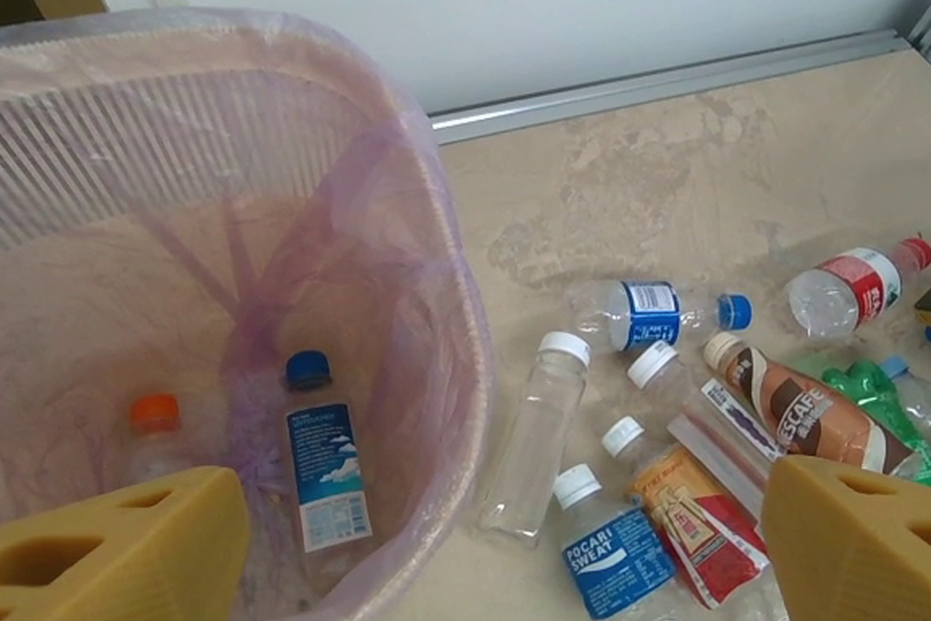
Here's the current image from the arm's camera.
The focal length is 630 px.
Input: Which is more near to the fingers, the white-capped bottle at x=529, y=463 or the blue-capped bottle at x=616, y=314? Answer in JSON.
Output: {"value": "white-capped bottle"}
